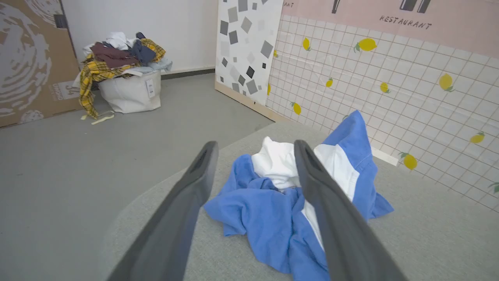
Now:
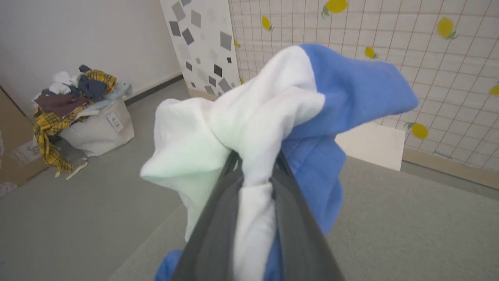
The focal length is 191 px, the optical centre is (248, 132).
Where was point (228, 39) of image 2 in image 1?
[269, 48]
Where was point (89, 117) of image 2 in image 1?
[132, 76]
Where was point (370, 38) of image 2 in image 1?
[387, 76]
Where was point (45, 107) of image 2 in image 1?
[99, 55]
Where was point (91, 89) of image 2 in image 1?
[142, 54]
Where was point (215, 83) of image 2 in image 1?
[243, 82]
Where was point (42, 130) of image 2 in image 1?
[90, 73]
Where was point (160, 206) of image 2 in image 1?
[176, 166]
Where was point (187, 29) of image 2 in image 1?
[235, 31]
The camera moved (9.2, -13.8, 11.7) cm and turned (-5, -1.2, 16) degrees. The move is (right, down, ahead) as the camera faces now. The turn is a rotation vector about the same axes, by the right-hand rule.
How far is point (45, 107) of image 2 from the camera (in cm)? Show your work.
Match in image 1: (99, 55)
Lens distortion: too large to triangulate
Depth ≈ 83.3 cm
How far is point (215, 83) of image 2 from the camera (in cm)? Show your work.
Match in image 1: (243, 82)
Lens distortion: small
Corrected for the turn = (243, 82) rotated by (5, 1.2, -16) degrees = (231, 67)
Parallax in x = 231 - 215 = 16 px
Pixels from centre = 231 - 248 = -17 px
Depth = (focal length * move right - pixels from centre * move ahead) / parallax = (191 * 9.2 - (-17) * 11.7) / 16 = (1757.2 - (-198.9)) / 16 = 1956.1 / 16 = 122.3 cm
